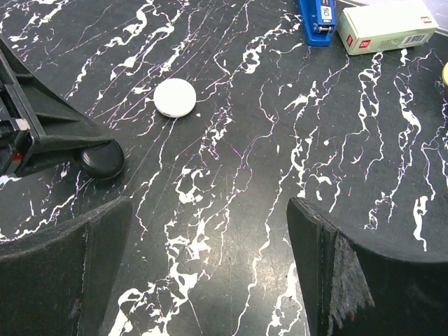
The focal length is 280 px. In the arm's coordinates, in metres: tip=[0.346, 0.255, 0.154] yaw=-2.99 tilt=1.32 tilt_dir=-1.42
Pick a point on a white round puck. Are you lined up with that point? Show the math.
White round puck: at (175, 94)
Going straight down, the gripper lands at: (212, 245)
Offset right in the image ≈ -0.044 m
Offset up in the image ≈ 0.165 m
Image right, in the arm's axes = (cos(yaw), sin(yaw)) = (cos(-2.99), sin(-2.99)) = (-0.989, -0.151)
Image up, in the arm's axes = (-sin(yaw), cos(yaw)) = (0.151, -0.989)
Move = offset right × image right + offset up × image up = -0.044 × (-0.989, -0.151) + 0.165 × (0.151, -0.989) = (0.068, -0.157) m
New position = tip + move = (0.346, 0.255) + (0.068, -0.157) = (0.414, 0.098) m
Length of the move = √(0.068² + (-0.157)²) = 0.171 m
Lined up (within 0.02 m)? 0.171 ≥ 0.02, so no
